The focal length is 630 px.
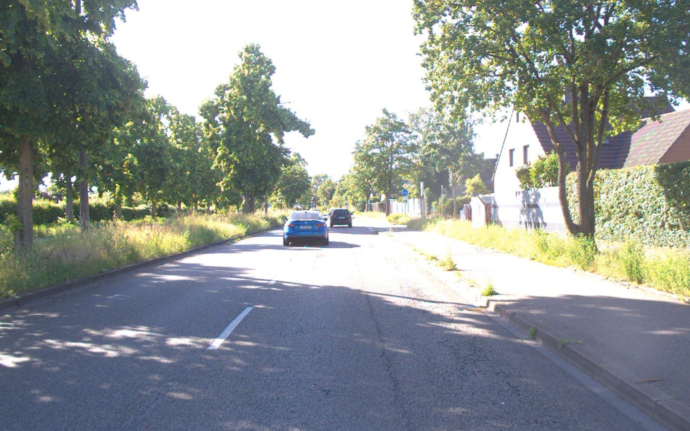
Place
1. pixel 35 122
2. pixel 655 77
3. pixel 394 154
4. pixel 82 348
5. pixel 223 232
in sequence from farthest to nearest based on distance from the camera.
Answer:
1. pixel 394 154
2. pixel 223 232
3. pixel 655 77
4. pixel 35 122
5. pixel 82 348

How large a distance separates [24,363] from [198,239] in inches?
688

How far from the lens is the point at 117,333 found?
317 inches

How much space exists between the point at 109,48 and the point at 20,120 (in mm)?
2552

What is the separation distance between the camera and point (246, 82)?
4775cm

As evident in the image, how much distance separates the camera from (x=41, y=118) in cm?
1342

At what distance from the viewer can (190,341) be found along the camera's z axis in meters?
7.43

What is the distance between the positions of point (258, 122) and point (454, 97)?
3845cm

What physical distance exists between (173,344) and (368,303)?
3825 millimetres

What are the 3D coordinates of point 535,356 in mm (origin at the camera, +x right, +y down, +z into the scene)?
(2034, 1433, 6740)

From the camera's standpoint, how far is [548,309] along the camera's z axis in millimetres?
8720

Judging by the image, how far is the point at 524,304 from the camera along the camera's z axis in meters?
9.37

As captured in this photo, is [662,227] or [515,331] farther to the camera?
[662,227]

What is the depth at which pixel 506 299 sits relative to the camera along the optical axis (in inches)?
393

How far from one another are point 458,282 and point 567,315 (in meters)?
4.72

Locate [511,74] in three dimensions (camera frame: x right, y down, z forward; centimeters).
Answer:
(428, -345, 1611)

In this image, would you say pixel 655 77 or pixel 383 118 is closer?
pixel 655 77

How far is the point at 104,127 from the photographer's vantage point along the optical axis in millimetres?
15362

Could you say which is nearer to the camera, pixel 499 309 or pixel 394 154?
pixel 499 309

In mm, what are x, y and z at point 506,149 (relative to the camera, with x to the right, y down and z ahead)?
(10837, -4249, 42454)

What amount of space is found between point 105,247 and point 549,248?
10811mm

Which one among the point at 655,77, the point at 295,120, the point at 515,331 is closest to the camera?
the point at 515,331

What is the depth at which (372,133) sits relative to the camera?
230ft
